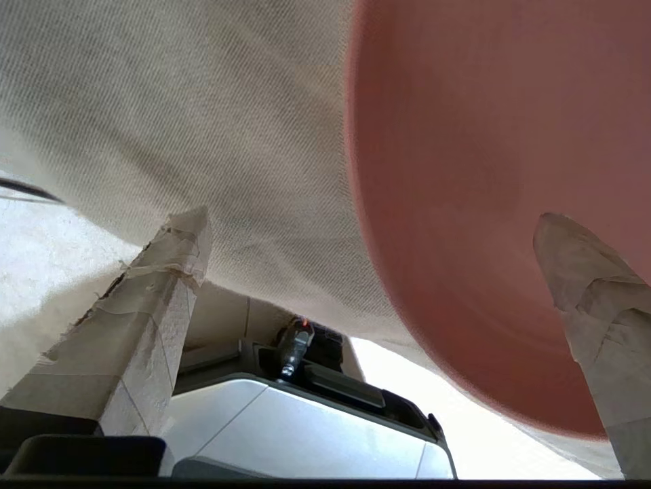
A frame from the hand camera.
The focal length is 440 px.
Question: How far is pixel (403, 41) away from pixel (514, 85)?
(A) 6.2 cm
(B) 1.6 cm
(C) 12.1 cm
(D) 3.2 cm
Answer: (D)

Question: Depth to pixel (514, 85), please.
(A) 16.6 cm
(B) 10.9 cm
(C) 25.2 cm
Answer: (B)

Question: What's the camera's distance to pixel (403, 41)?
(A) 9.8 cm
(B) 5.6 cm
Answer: (A)

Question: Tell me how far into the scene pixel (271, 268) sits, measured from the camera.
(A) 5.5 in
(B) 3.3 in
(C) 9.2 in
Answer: (A)

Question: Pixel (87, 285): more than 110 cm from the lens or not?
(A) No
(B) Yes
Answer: (A)

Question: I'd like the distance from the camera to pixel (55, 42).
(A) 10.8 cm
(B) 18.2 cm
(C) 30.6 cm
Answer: (A)

